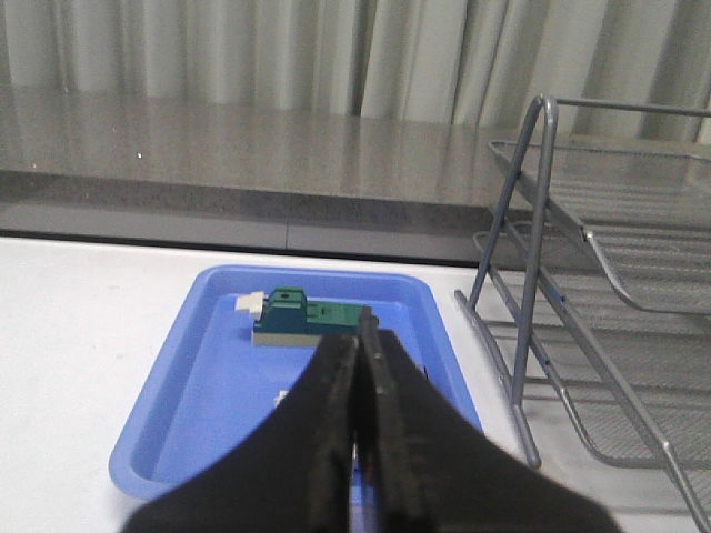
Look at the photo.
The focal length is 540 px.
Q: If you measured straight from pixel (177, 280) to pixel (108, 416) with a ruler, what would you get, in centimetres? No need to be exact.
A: My estimate is 23 cm.
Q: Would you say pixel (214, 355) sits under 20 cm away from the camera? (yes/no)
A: No.
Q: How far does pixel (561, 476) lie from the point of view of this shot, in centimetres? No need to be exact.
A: 42 cm from the camera.
